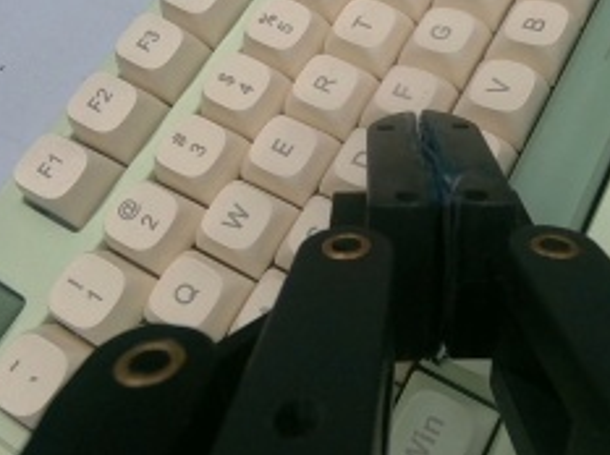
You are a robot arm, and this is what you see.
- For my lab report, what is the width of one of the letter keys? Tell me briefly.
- It measures about 0.017m.
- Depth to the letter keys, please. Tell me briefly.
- 0.127m or so.
